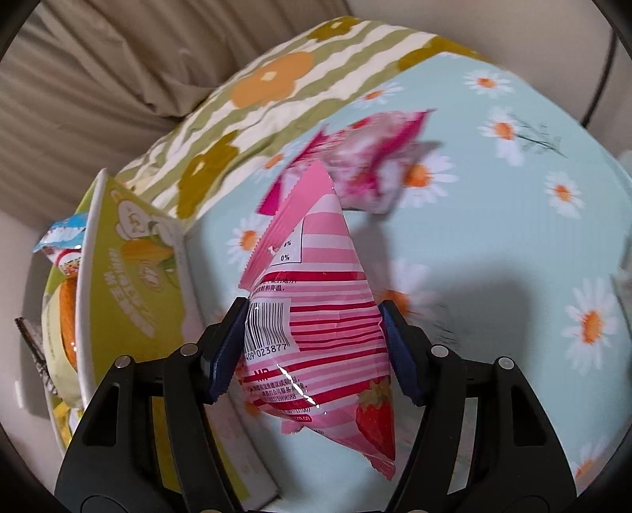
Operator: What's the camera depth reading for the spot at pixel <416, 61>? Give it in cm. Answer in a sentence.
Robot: The camera sees the spot at pixel <416, 61> at a depth of 45.3 cm.
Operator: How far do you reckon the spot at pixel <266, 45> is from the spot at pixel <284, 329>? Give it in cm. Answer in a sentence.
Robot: The estimated distance from the spot at pixel <284, 329> to the spot at pixel <266, 45> is 133.1 cm.
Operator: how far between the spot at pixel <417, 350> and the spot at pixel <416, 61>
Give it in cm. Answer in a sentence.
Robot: The spot at pixel <417, 350> and the spot at pixel <416, 61> sit about 66.6 cm from each other.
